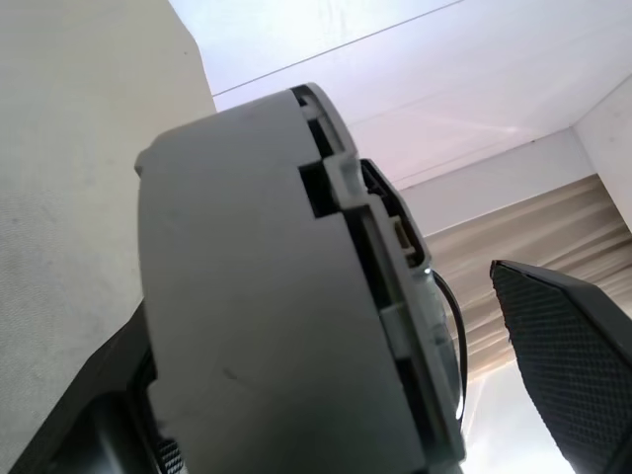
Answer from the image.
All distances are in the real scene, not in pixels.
How far is the spot at pixel [53, 191] located from the spot at pixel [462, 21]?
89.9 centimeters
The spot at pixel [154, 421] is it farther from camera than the spot at pixel [53, 191]? (Y/N)
N
Who's closer to the camera, the spot at pixel [549, 307] or the spot at pixel [462, 21]?
the spot at pixel [549, 307]
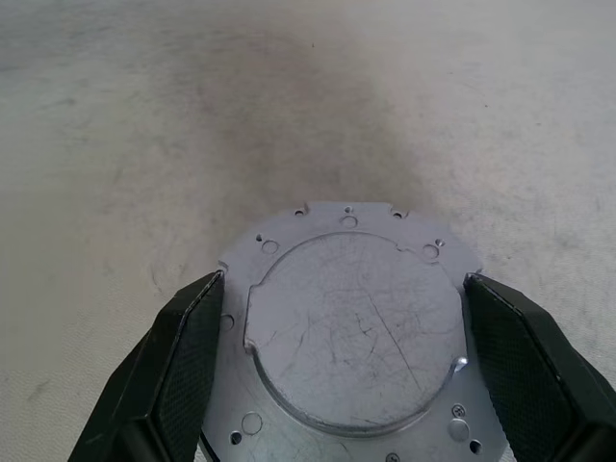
How far is the spot at pixel [223, 282] located from the spot at pixel [510, 305]?
7.0 centimeters
The spot at pixel [213, 401] is it farther from camera than the spot at pixel [282, 136]? (Y/N)
N
Who's closer to the camera, the spot at pixel [510, 305] or the spot at pixel [38, 115]?
the spot at pixel [510, 305]
